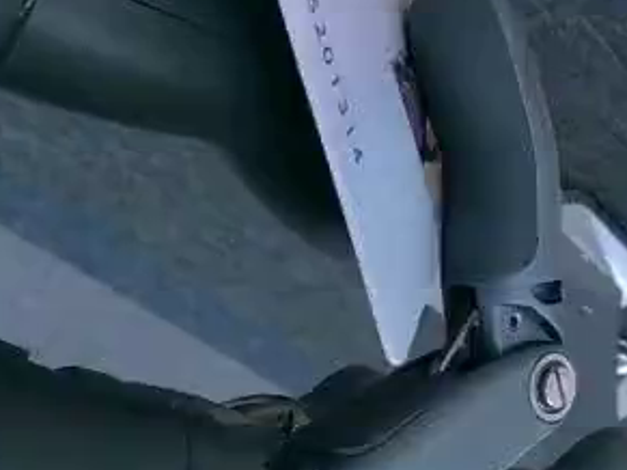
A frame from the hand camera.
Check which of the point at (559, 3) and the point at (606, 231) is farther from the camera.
the point at (606, 231)
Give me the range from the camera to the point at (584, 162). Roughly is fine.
127 cm
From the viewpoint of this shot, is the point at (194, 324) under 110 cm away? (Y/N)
N
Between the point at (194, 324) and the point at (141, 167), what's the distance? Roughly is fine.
40 cm
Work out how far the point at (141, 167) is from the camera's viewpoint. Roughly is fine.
135 cm
